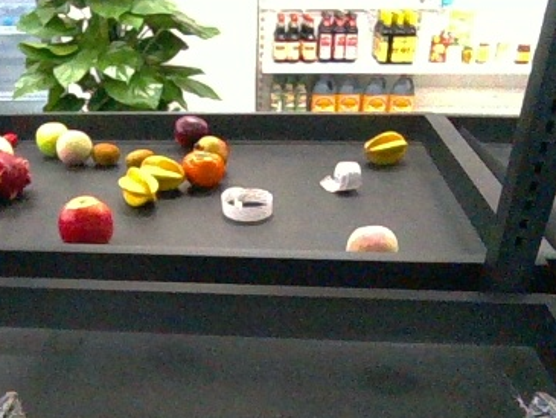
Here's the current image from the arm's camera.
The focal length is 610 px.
From the camera, how far is point (x=125, y=186) in centimeters? Roughly is fine. Write numbers in words.
Answer: One hundred twenty centimetres.
How far away from the viewer does point (x=198, y=121) sit in centimeters? Roughly is fine. Write numbers in words.
Answer: One hundred fifty-two centimetres.
Please determine whether point (x=328, y=174) is closer to the camera than point (x=553, y=371).
Answer: No.
Is point (x=17, y=150) further back in the scene than point (x=38, y=215)?
Answer: Yes.
For this image, determine the depth of point (x=99, y=113). In centimeters, please. Roughly is fine. Write numbers in words.
Answer: One hundred fifty-six centimetres.
